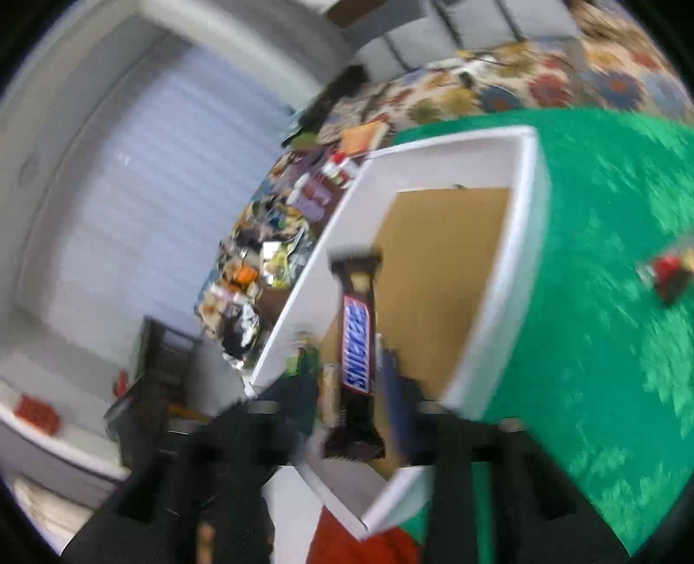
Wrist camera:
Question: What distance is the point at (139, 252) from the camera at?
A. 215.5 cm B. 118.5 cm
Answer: A.

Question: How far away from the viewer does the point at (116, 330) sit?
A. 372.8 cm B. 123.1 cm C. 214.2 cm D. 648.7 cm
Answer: C.

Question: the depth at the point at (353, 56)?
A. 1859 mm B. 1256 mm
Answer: B.

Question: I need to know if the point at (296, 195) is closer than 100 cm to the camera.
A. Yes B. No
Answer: A.

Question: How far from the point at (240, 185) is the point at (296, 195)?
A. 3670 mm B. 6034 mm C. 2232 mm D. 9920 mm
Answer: C.

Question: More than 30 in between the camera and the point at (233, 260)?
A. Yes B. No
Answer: A.

